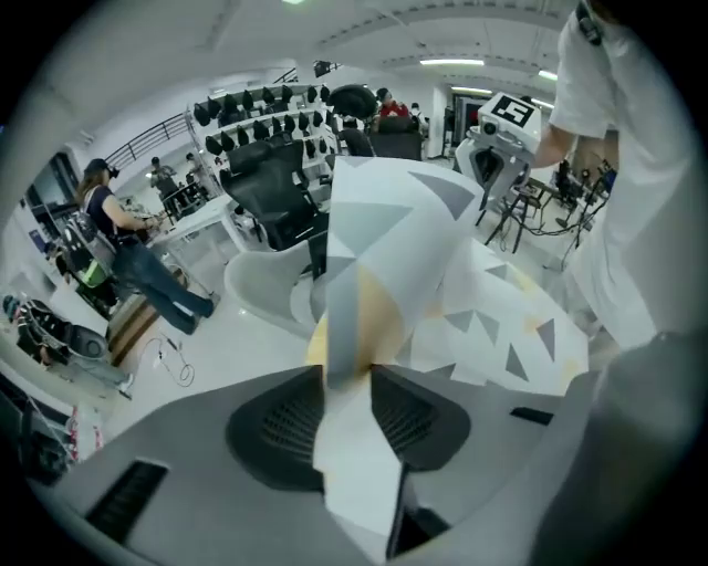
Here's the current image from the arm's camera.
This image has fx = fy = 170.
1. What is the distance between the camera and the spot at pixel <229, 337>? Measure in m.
1.16m from the camera.
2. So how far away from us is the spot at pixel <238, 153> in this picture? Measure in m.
Maybe 0.79m.
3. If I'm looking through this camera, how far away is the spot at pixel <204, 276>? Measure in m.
I'd say 1.73m.
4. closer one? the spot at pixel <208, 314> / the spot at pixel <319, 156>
Going with the spot at pixel <208, 314>.
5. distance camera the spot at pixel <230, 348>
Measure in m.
That's 1.09m.
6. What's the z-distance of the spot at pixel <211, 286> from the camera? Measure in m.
1.59m from the camera.
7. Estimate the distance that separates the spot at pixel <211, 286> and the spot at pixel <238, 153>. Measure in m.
Roughly 1.48m in a straight line.
